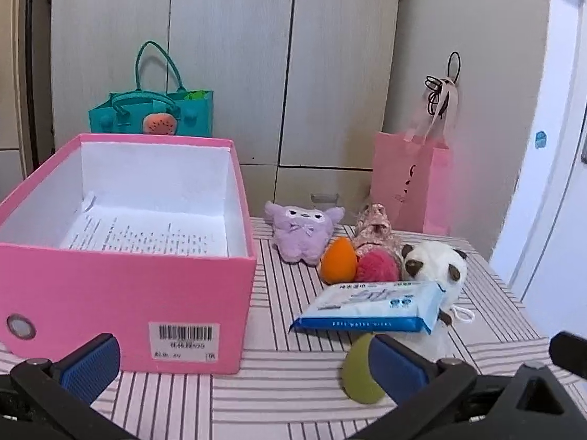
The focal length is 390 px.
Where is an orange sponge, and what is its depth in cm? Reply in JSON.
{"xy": [338, 260], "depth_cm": 39.7}
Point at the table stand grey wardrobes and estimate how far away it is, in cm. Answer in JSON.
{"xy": [230, 39], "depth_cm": 99.8}
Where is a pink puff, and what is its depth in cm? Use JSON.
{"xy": [379, 266], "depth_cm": 37.1}
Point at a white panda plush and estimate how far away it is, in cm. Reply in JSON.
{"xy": [439, 263], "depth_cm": 35.9}
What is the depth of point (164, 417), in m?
0.254
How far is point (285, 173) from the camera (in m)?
1.235
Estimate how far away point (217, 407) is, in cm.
26.7
